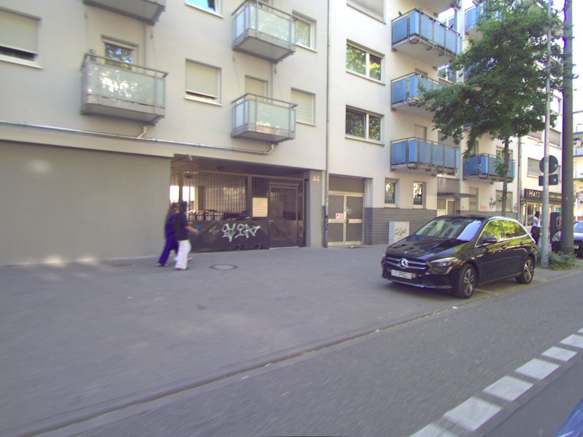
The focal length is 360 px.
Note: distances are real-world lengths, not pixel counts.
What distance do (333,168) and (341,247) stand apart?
3.11 m

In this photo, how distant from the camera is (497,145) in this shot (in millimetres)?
22686

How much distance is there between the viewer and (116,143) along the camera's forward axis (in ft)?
32.8

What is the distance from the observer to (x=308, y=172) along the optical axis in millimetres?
14200

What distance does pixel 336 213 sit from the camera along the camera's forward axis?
15340 millimetres

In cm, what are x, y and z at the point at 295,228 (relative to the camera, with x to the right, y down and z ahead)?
(16, 37, 1387)

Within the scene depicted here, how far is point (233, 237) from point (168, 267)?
11.5 ft

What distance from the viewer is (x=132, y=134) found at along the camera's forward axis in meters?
10.2

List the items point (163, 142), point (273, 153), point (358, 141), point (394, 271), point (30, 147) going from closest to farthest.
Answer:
point (394, 271) < point (30, 147) < point (163, 142) < point (273, 153) < point (358, 141)

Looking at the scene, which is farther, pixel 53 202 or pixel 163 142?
pixel 163 142

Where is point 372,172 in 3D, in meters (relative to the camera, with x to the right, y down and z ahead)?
(3.66, -1.98, 16.04)

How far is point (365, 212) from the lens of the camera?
16340mm

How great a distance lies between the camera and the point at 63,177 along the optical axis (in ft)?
31.4

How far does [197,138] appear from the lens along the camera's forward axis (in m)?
11.3

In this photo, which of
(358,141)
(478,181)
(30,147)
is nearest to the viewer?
(30,147)

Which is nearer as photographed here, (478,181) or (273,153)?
(273,153)

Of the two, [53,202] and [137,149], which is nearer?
[53,202]

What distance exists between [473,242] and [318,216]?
7978 millimetres

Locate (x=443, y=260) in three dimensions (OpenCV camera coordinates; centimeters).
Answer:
(287, 76, 667)

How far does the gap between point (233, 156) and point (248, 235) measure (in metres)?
2.73

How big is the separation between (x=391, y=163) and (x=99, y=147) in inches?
473

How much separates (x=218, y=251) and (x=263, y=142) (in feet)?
12.8

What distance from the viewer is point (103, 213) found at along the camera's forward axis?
10.1m
